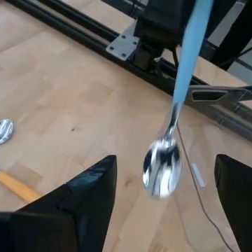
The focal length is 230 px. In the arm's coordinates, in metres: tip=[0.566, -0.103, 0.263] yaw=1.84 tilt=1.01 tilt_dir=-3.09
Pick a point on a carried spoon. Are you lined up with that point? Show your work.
Carried spoon: pixel (163, 164)
Going straight down, the gripper lands at: (91, 246)
Error right in the picture: about 0.018 m
Error up in the picture: about 0.023 m
Picture right, in the arm's axes = (cos(yaw), sin(yaw)) = (cos(1.84), sin(1.84)) = (-0.266, 0.964)
Picture up, in the arm's axes = (-sin(yaw), cos(yaw)) = (-0.964, -0.266)
Move = error right * picture right + error up * picture up = 0.018 * (-0.266, 0.964) + 0.023 * (-0.964, -0.266) = (-0.027, 0.011) m
Target = tip + move = (0.566, -0.103) + (-0.027, 0.011) = (0.539, -0.092) m
Distance to move = sqrt((-0.027)^2 + 0.011^2) = 0.029 m
Lined up (within 0.02 m)? 0.029 >= 0.02, so no
